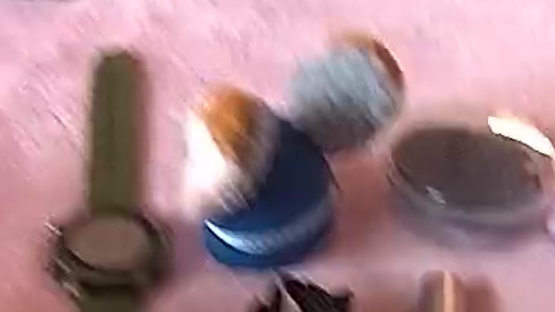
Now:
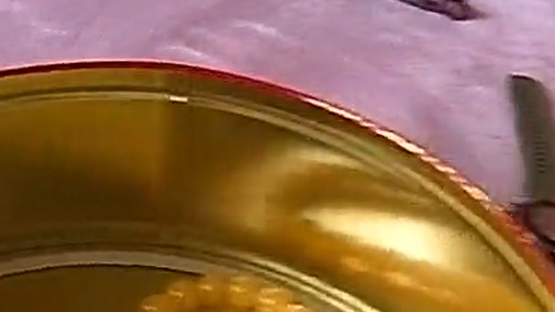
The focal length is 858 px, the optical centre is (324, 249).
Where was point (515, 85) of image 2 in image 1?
[104, 65]
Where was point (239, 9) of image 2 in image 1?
out of view
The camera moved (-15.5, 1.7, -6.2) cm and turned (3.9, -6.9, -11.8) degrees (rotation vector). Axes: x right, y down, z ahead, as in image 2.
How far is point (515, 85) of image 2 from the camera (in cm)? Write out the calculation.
In image 1: (104, 65)
Lens distortion: too large to triangulate
Estimated depth ≈ 49.0 cm
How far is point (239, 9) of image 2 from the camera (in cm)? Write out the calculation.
In image 1: out of view, so can't triangulate
Estimated depth ≈ 50.9 cm
